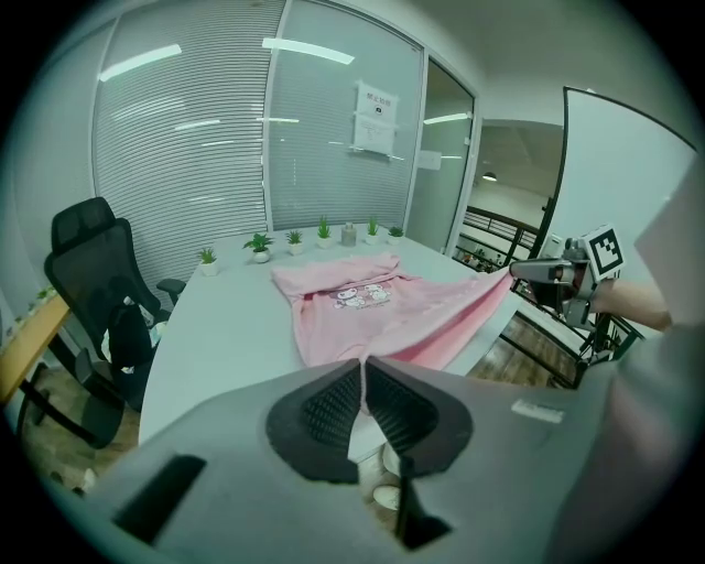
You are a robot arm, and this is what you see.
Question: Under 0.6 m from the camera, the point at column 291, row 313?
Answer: Yes.

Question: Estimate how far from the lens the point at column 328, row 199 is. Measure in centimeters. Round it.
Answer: 102

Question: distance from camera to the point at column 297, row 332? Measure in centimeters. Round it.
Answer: 30

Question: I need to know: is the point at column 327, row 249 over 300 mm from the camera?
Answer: Yes.

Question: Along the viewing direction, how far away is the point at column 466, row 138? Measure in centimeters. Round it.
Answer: 137

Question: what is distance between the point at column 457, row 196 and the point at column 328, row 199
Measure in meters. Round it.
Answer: 1.69

